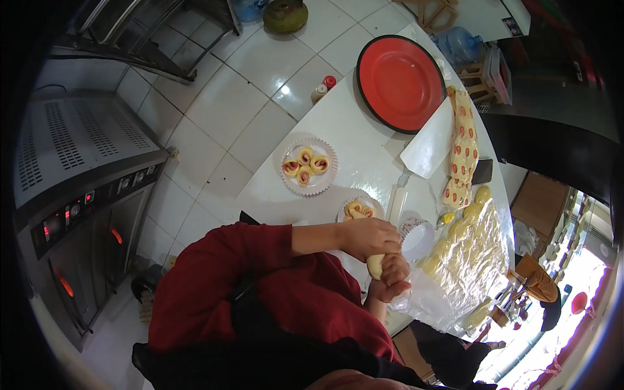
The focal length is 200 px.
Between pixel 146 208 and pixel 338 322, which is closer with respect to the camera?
pixel 338 322

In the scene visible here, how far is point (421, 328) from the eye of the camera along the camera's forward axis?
45.62 inches

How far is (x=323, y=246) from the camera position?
0.32 m

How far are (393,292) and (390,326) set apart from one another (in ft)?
4.09

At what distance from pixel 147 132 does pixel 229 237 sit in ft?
4.17

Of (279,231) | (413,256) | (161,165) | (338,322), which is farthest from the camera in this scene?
(161,165)

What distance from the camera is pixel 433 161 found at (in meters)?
0.40

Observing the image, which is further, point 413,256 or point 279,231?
point 413,256

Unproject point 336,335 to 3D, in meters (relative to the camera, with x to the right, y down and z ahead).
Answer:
(0.019, 0.153, 0.189)

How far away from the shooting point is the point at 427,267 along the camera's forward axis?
489 millimetres

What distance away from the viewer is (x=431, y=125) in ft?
1.14

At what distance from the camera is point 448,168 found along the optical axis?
0.42m

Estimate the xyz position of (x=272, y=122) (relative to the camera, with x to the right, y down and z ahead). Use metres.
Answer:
(-0.271, -0.453, 1.079)

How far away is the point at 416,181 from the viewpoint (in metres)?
0.42

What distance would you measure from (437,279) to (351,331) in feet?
1.43

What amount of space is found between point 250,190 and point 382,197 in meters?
0.27

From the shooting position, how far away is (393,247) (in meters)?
0.30

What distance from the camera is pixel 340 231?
1.093 feet

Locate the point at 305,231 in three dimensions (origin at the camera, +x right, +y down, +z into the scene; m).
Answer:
(-0.024, 0.052, 0.330)

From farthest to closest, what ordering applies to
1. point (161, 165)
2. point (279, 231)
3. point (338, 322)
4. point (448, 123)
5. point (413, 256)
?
1. point (161, 165)
2. point (413, 256)
3. point (448, 123)
4. point (279, 231)
5. point (338, 322)

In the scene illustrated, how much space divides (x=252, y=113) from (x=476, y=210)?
1156 millimetres

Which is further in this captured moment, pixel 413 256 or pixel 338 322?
pixel 413 256

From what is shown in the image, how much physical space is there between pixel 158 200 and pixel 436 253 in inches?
58.22
